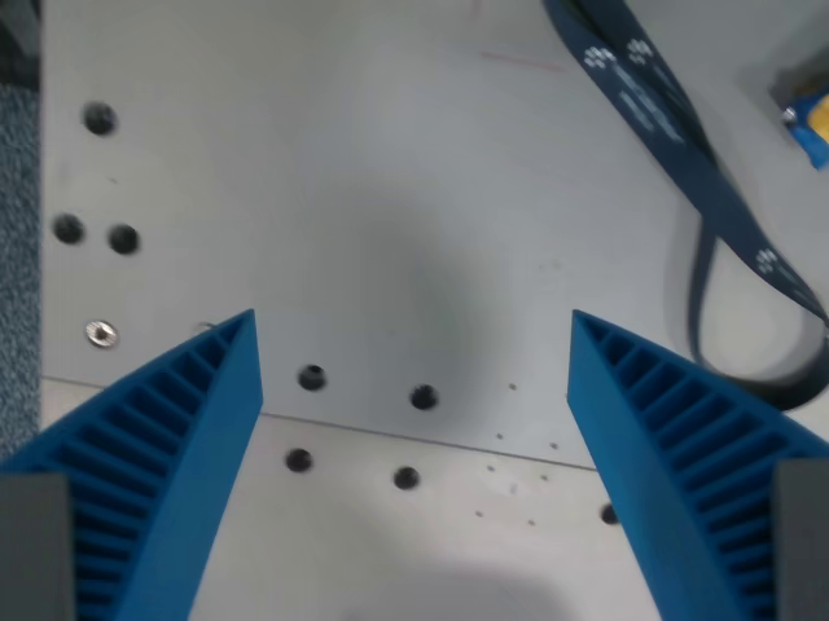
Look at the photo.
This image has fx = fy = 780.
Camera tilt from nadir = 23 degrees
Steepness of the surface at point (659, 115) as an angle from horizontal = 10 degrees
